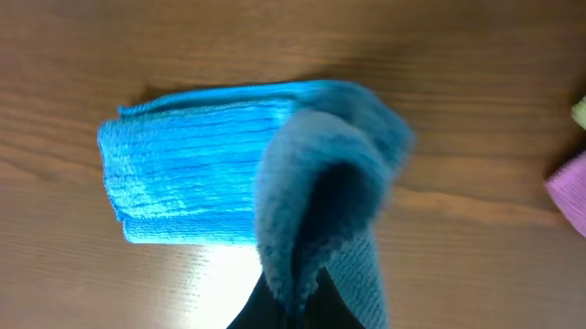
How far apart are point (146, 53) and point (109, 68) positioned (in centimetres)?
3.4

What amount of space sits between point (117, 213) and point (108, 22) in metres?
0.15

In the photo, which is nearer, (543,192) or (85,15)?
(543,192)

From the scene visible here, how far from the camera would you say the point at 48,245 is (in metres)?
0.26

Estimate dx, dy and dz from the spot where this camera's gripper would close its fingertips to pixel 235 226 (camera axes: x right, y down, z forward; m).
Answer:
(-0.040, 0.012, 0.125)

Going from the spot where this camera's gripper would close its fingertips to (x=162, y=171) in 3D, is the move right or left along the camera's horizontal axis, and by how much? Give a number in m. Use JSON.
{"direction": "left", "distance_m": 0.091}

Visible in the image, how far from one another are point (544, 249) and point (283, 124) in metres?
0.20

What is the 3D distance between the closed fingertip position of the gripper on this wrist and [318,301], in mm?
34

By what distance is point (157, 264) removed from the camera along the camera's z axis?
0.796ft

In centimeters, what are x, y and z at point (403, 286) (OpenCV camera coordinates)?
(8.3, 9.0, 21.6)

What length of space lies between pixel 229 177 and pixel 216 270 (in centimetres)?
8.1

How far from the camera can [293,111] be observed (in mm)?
205

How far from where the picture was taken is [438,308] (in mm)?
214

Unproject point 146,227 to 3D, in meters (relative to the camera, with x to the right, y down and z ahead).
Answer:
(-0.110, 0.049, 0.225)

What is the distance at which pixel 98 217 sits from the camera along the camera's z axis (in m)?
0.25

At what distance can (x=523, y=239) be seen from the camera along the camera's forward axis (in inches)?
7.92

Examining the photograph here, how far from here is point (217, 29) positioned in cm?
21.6

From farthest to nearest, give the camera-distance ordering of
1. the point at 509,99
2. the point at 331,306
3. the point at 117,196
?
the point at 117,196 → the point at 509,99 → the point at 331,306

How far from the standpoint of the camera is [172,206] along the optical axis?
0.22m

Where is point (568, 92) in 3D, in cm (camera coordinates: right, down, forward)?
(17.8, -4.5, 18.8)

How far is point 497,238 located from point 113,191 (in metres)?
0.28

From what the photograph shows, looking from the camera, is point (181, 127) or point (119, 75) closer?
point (181, 127)

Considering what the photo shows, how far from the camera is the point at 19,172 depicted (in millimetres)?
253

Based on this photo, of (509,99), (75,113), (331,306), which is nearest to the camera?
(331,306)

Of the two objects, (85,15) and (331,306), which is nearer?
(331,306)

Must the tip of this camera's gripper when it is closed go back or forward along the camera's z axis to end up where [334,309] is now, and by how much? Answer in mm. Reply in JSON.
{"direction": "back", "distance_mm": 36}

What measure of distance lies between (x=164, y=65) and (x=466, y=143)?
0.23 metres
